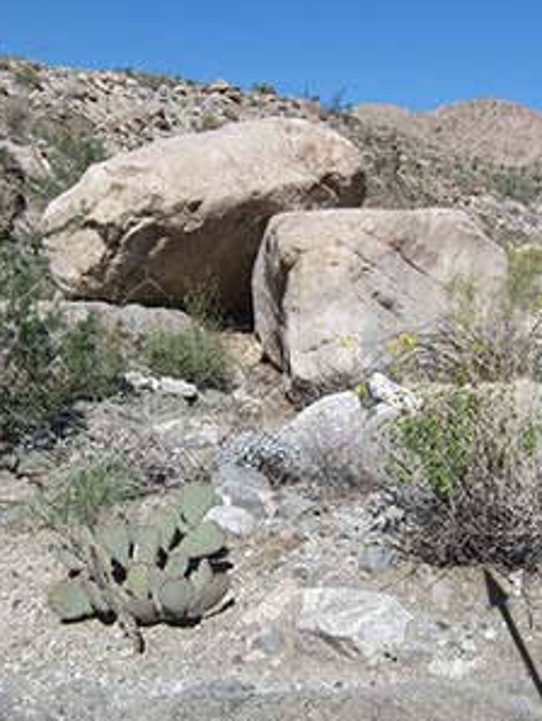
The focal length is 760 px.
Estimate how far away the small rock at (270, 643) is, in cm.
239.3
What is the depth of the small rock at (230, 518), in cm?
320.5
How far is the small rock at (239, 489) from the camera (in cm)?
349.3
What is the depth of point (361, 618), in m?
2.381
